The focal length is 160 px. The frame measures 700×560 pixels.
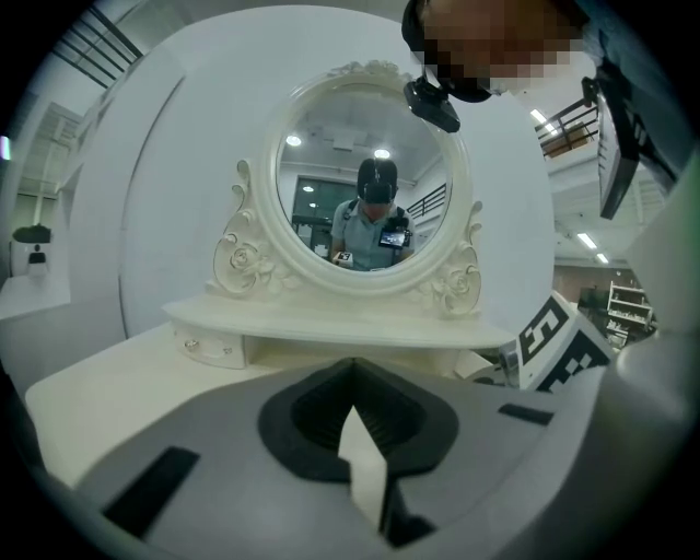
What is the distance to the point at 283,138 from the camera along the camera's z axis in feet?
1.039

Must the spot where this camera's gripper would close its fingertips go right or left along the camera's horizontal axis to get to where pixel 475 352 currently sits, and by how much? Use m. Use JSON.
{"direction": "right", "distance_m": 0.214}

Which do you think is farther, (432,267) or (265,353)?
(432,267)

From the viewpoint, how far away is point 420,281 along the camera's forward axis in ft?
1.156

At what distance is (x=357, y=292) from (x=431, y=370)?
228mm

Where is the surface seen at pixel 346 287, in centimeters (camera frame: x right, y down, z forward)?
(-1.0, 2.1, 33.1)

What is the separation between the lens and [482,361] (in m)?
0.212

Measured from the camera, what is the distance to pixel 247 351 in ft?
0.792

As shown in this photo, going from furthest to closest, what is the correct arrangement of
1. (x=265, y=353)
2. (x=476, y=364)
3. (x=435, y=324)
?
(x=435, y=324) > (x=265, y=353) > (x=476, y=364)

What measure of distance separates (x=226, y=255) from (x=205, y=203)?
16.3cm

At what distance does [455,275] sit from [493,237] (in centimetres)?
21.7

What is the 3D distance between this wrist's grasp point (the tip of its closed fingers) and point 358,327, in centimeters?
17.5

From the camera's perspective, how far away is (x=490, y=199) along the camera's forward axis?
0.381 meters

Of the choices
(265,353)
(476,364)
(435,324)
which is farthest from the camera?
(435,324)

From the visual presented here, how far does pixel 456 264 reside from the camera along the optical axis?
362 mm

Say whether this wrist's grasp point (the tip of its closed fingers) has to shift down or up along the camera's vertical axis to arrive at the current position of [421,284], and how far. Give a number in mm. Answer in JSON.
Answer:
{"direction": "up", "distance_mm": 34}

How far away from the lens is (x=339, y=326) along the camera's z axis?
0.910 ft

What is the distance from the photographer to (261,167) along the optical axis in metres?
0.292

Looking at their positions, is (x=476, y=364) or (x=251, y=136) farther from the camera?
(x=251, y=136)

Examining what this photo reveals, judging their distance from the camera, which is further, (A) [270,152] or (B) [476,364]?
(A) [270,152]

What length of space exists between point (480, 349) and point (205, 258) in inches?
24.69

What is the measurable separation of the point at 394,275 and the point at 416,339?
13.9cm

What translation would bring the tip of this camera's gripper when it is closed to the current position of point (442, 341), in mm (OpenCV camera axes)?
(146, 57, 135)

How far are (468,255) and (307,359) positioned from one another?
1.452 ft

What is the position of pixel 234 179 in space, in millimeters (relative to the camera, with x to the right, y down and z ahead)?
(-265, -220, 296)

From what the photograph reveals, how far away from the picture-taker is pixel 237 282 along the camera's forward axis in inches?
12.39

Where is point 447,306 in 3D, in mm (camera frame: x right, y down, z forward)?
(235, 74, 363)
